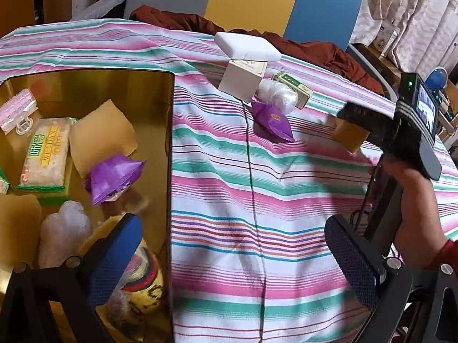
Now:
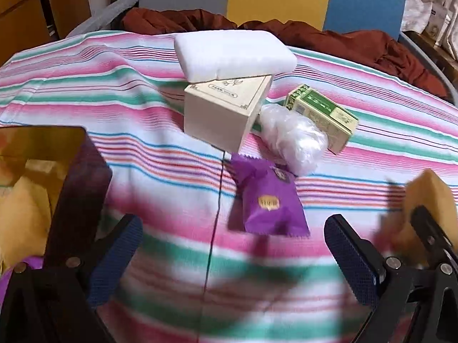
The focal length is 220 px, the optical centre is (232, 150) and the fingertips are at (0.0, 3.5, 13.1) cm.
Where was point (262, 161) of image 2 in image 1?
[267, 102]
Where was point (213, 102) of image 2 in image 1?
[245, 69]
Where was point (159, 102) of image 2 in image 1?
[198, 72]
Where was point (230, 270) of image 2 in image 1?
[259, 153]
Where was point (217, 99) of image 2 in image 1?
[246, 68]
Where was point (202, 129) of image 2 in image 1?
[231, 87]
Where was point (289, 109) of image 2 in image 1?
[276, 81]
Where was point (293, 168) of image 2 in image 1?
[281, 109]
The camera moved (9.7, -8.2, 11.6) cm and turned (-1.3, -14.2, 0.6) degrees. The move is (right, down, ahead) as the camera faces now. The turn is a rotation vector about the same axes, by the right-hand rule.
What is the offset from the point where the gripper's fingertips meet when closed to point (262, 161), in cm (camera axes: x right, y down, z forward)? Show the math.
Match in image 1: (267, 102)
Lens distortion: small
With the camera's turn undone = (267, 102) rotated by (1.3, 14.2, -0.6) degrees = (326, 92)
Disparity in y = 92 − 161 = -69 px
Pixels from centre = 92 − 150 = -58 px
Depth = (focal length × move down − pixels from centre × move ahead) ÷ disparity = (220 × (-8.2) − (-58) × 11.6) ÷ (-69) = (-1804 − (-672.8)) ÷ (-69) = -1131.2 ÷ (-69) = 16.4 cm
Right of the camera = (x − centre x) × depth ÷ focal length = (262 − 232) × 16.4 ÷ 220 = 2.2 cm
Down from the camera = (y − centre y) × depth ÷ focal length = (161 − 150) × 16.4 ÷ 220 = 0.8 cm
Offset = (right, down, depth) − fingertips = (2.2, 0.8, 16.4) − (0.0, 3.5, 13.1) = (2.2, -2.7, 3.3) cm
Would the fingertips close on that exact spot? no
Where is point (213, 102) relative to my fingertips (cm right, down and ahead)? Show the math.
Match in image 1: (245, 69)
Lens distortion: small
With the camera's turn undone = (245, 69) rotated by (1.3, 14.2, -0.6) degrees = (301, 59)
Disparity in x = 301 − 213 = 88 px
Pixels from centre = 301 − 232 = 69 px
Depth = (focal length × move right − pixels from centre × move ahead) ÷ disparity = (220 × 9.7 − 69 × 11.6) ÷ 88 = (2134 − 800.4) ÷ 88 = 1333.6 ÷ 88 = 15.2 cm
Right of the camera = (x − centre x) × depth ÷ focal length = (213 − 232) × 15.2 ÷ 220 = -1.3 cm
Down from the camera = (y − centre y) × depth ÷ focal length = (102 − 150) × 15.2 ÷ 220 = -3.3 cm
Offset = (right, down, depth) − fingertips = (-1.3, -3.3, 15.2) − (0.0, 3.5, 13.1) = (-1.3, -6.8, 2.1) cm
Would the fingertips close on that exact spot? no
